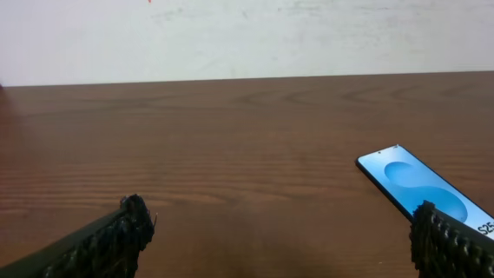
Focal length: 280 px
**Question:** Robot, how far are your fingertips from the phone seen at x=425, y=192, in millimeters? No need to be exact. Tell me briefly.
**Answer:** Something like 277mm.

